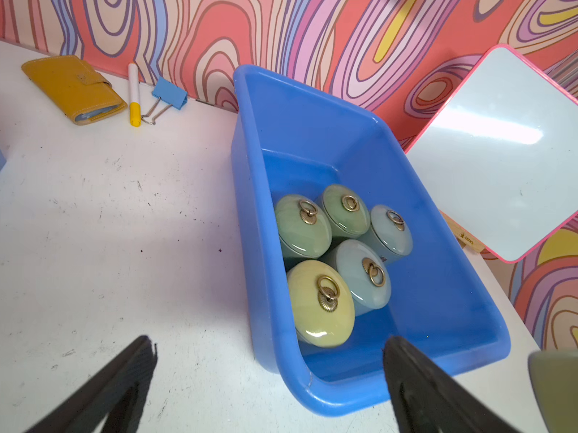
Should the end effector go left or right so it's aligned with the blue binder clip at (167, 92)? Left.
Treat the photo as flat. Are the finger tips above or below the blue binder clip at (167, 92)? Below.
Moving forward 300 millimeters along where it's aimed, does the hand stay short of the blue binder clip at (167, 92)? Yes.
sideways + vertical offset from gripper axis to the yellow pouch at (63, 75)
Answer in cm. Left 28.1 centimeters, up 9.5 centimeters.
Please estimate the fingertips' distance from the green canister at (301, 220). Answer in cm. 18.8 centimeters.
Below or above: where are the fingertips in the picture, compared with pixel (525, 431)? Above.
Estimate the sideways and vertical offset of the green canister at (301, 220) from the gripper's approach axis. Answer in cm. Right 3.8 centimeters, down 4.3 centimeters.
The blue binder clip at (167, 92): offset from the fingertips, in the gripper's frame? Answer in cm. Left 17.3 centimeters, up 7.3 centimeters, forward 39.6 centimeters.
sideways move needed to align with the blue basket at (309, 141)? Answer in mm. Right 79 millimeters.
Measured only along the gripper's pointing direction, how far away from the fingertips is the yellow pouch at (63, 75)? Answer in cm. 31.4 centimeters.
